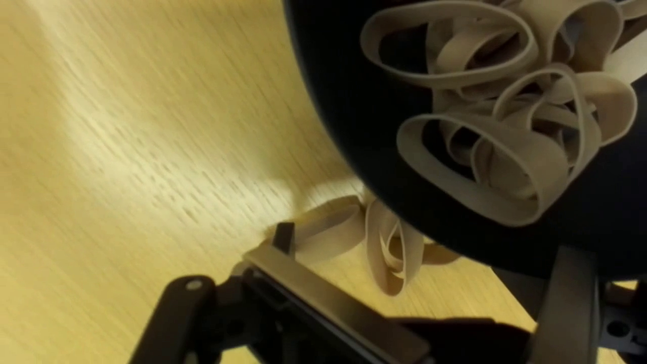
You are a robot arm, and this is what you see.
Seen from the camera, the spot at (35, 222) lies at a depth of 191mm.
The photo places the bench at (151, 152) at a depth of 172mm.
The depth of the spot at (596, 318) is 91mm.
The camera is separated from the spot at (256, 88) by 158mm.
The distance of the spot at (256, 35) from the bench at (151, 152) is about 73mm.
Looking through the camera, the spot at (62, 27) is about 153mm away.
